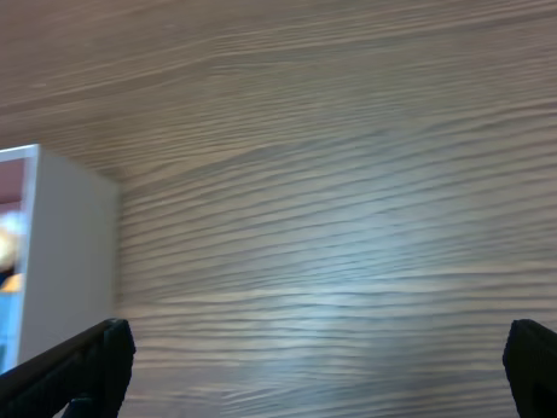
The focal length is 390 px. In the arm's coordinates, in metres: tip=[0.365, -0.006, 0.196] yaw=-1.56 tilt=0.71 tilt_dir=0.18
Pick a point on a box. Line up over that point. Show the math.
Box: pixel (17, 323)
Going straight down, the gripper lands at: (353, 318)
Gap right in the picture ≈ -0.198 m
Gap up in the picture ≈ -0.003 m
Picture right, in the arm's axes = (cos(yaw), sin(yaw)) = (cos(-1.56), sin(-1.56)) = (0.011, -1.000)
Picture up, in the arm's axes = (-sin(yaw), cos(yaw)) = (1.000, 0.011)
Move = gap right × picture right + gap up × picture up = -0.198 × (0.011, -1.000) + (-0.003) × (1.000, 0.011) = (-0.005, 0.198) m
Goal = tip + move = (0.365, -0.006) + (-0.005, 0.198) = (0.360, 0.192) m
Length of the move = √((-0.005)² + 0.198²) = 0.198 m
Already lined up (within 0.02 m)? 0.198 ≥ 0.02, so no
